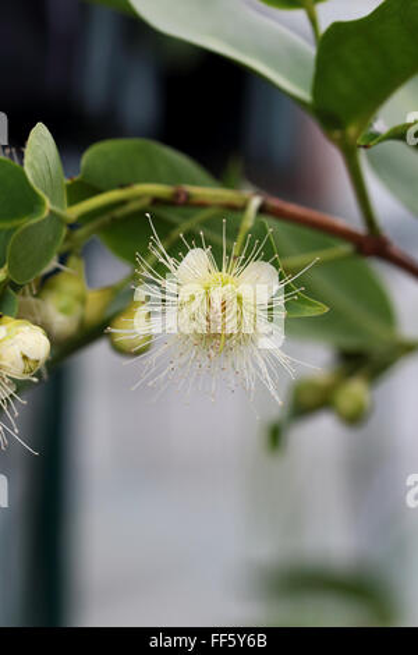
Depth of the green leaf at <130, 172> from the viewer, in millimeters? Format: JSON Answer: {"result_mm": 382}
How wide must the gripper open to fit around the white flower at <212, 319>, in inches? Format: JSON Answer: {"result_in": 1.9}
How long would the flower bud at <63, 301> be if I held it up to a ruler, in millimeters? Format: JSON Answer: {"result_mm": 23}
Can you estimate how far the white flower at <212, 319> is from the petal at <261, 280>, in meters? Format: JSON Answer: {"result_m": 0.017}
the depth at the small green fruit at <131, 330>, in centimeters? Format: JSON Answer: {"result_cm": 35.2}
